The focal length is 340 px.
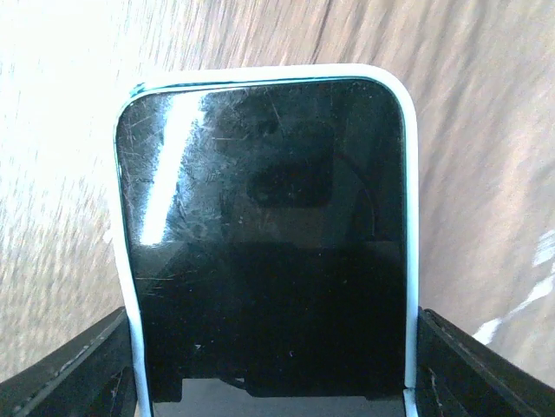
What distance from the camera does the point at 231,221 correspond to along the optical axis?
8.2 centimetres

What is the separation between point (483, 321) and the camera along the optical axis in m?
0.15

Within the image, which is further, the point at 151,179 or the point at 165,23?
the point at 165,23

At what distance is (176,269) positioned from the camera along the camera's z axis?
84 mm

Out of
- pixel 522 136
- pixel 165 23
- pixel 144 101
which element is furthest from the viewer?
pixel 522 136

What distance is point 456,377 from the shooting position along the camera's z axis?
0.07m

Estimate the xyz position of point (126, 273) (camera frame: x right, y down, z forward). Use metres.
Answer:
(-0.037, 0.016, 0.084)

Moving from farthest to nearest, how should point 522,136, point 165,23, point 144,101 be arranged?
1. point 522,136
2. point 165,23
3. point 144,101

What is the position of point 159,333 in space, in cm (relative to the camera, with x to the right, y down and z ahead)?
(-2.9, 3.2, 8.5)

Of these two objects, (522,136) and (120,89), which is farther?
(522,136)

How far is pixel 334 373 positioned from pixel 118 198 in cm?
7.0

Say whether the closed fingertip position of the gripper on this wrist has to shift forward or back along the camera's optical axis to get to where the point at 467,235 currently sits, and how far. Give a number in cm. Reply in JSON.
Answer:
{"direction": "forward", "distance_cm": 4.9}

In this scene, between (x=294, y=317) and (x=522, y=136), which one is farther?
(x=522, y=136)

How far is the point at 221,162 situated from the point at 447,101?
0.328 ft

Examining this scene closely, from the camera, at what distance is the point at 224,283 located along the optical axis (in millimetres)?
84

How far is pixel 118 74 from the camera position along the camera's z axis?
109 millimetres

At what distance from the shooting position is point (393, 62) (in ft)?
0.41

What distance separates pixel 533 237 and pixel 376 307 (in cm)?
11.3

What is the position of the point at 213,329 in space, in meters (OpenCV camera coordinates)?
(-0.016, 0.031, 0.086)

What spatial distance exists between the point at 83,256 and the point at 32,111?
0.05 m

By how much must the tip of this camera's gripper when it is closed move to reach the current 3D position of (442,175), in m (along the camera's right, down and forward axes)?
(0.066, -0.048, 0.042)

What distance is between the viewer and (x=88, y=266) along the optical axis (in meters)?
0.12

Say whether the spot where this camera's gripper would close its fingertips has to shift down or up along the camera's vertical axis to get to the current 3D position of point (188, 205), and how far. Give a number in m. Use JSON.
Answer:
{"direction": "up", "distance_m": 0.035}

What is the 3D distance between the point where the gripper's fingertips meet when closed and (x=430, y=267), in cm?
8.1

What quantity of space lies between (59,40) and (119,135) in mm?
53

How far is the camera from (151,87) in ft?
0.26
